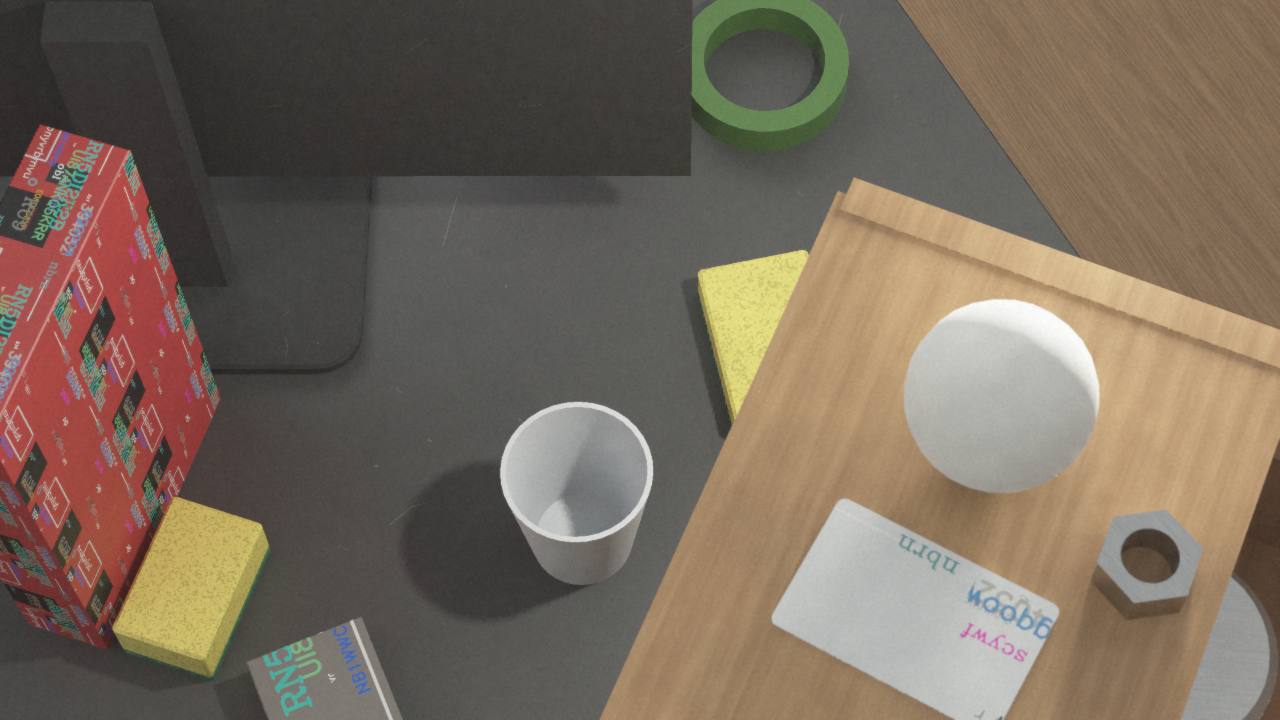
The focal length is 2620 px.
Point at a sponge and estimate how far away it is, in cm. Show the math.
Position in the image: (192, 588)
Endpoints: (159, 663), (224, 512)
Size in the image = sqrt((224 - 159)^2 + (663 - 512)^2) = 164 px
True size ≈ 9.2 cm
Distance = focal length * true size / size in the image = 2620 * 9.2 / 164 = 147.0 cm
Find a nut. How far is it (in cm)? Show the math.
Position in the image: (1156, 538)
Endpoints: (1127, 619), (1165, 510)
Size in the image = sqrt((1165 - 1127)^2 + (619 - 510)^2) = 115 px
True size ≈ 4.0 cm
Distance = focal length * true size / size in the image = 2620 * 4.0 / 115 = 91.1 cm
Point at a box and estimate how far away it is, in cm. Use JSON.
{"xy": [89, 384], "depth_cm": 134.6}
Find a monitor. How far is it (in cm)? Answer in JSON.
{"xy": [334, 117], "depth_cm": 146.4}
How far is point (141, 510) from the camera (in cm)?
148.4
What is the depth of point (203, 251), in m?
1.550
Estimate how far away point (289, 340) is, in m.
1.573
